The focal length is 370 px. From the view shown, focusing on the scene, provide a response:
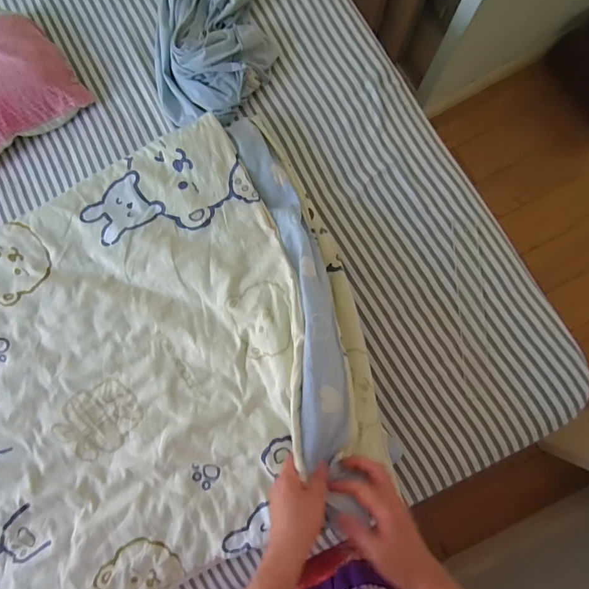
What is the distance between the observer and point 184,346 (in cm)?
59.0

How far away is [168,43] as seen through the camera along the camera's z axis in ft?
2.205

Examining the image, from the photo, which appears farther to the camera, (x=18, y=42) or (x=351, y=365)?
(x=18, y=42)

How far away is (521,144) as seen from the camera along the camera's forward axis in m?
1.173

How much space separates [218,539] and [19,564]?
330mm

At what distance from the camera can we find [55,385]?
59.0 cm

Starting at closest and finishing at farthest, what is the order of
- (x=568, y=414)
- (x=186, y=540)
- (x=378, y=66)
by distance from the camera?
1. (x=186, y=540)
2. (x=568, y=414)
3. (x=378, y=66)

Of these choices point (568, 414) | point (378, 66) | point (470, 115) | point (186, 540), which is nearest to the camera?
point (186, 540)

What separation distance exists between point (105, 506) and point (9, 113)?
27.56 inches

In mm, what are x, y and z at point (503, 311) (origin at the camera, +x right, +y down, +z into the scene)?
(344, 30, 640)

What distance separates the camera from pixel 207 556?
547mm

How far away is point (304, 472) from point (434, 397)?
28.8 centimetres

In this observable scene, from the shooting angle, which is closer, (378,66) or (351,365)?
(351,365)

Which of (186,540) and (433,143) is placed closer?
(186,540)

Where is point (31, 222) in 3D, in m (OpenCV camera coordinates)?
(-0.452, -0.123, 0.614)

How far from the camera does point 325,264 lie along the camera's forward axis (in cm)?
59.7

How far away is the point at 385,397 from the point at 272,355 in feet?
0.712

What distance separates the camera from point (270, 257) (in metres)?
0.583

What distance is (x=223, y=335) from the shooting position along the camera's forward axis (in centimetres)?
58.3

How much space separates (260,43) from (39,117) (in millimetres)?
428

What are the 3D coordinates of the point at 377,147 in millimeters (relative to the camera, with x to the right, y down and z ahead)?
(145, -259, 680)

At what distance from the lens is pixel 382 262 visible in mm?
656

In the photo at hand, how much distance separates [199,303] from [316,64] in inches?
19.68
